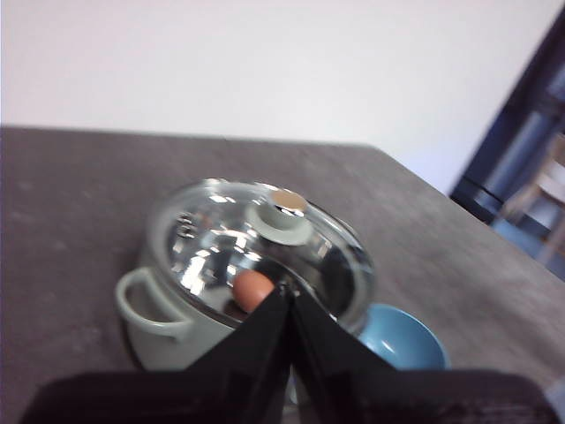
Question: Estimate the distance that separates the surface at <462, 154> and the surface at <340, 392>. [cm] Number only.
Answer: 172.3

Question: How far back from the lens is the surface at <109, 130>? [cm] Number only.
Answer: 80.3

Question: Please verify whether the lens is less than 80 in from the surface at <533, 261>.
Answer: Yep

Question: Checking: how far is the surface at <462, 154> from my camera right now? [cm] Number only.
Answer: 161.9

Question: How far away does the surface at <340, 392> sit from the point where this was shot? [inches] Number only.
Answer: 2.4

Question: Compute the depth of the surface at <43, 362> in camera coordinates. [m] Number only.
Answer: 0.381

